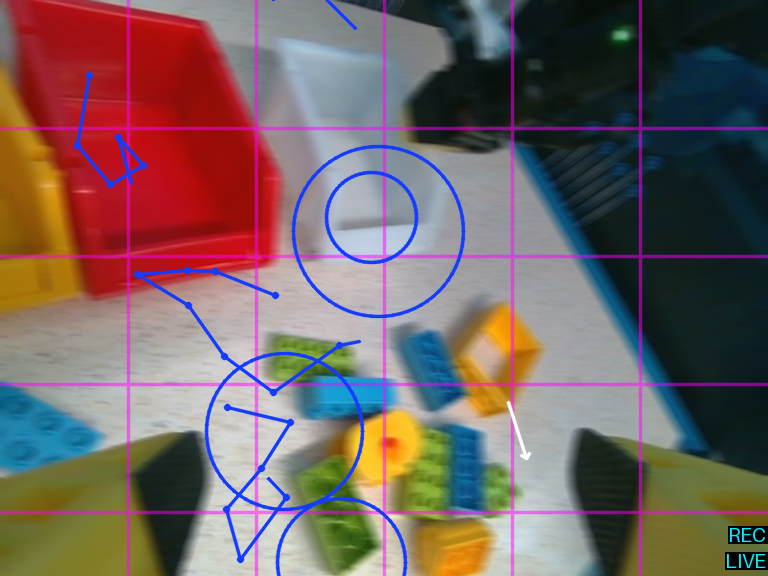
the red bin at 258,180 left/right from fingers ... left by 9.1 centimeters
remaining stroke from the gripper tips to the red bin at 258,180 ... 24.6 centimeters
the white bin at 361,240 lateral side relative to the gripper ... left
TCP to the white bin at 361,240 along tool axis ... 29.4 centimeters
